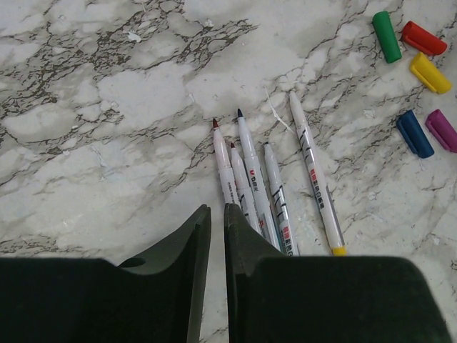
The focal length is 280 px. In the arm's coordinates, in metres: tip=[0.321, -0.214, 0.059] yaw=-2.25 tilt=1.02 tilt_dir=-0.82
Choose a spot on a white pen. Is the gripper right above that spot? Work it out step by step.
White pen: pixel (251, 160)
Spot straight below the gripper: (205, 210)
Gap right in the picture ~ 0.031 m
Gap up in the picture ~ 0.034 m
Picture right, in the arm's axes = (cos(yaw), sin(yaw)) = (cos(-2.25), sin(-2.25)) = (-0.628, -0.778)
Picture up, in the arm's axes = (-sin(yaw), cos(yaw)) = (0.778, -0.628)
Move = gap right * picture right + gap up * picture up = 0.031 * (-0.628, -0.778) + 0.034 * (0.778, -0.628) = (0.007, -0.045) m
Goal = tip + move = (0.321, -0.214) + (0.007, -0.045) = (0.328, -0.259) m
Distance to move = sqrt(0.007**2 + (-0.045)**2) = 0.046 m
Lined up (within 0.02 m)? 0.046 >= 0.02, so no
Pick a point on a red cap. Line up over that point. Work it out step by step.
Red cap: pixel (419, 38)
Spot straight below the gripper: (205, 210)
Gap right in the picture ~ 0.183 m
Gap up in the picture ~ 0.145 m
Picture right, in the arm's axes = (cos(yaw), sin(yaw)) = (cos(-2.25), sin(-2.25)) = (-0.628, -0.778)
Picture up, in the arm's axes = (-sin(yaw), cos(yaw)) = (0.778, -0.628)
Move = gap right * picture right + gap up * picture up = 0.183 * (-0.628, -0.778) + 0.145 * (0.778, -0.628) = (-0.002, -0.233) m
Goal = tip + move = (0.321, -0.214) + (-0.002, -0.233) = (0.319, -0.447) m
Distance to move = sqrt((-0.002)**2 + (-0.233)**2) = 0.233 m
Already lined up (within 0.02 m)? 0.233 >= 0.02, so no
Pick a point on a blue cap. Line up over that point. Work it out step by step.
Blue cap: pixel (411, 131)
Spot straight below the gripper: (205, 210)
Gap right in the picture ~ 0.170 m
Gap up in the picture ~ 0.064 m
Picture right, in the arm's axes = (cos(yaw), sin(yaw)) = (cos(-2.25), sin(-2.25)) = (-0.628, -0.778)
Picture up, in the arm's axes = (-sin(yaw), cos(yaw)) = (0.778, -0.628)
Move = gap right * picture right + gap up * picture up = 0.170 * (-0.628, -0.778) + 0.064 * (0.778, -0.628) = (-0.057, -0.172) m
Goal = tip + move = (0.321, -0.214) + (-0.057, -0.172) = (0.264, -0.386) m
Distance to move = sqrt((-0.057)**2 + (-0.172)**2) = 0.181 m
Already lined up (within 0.02 m)? 0.181 >= 0.02, so no
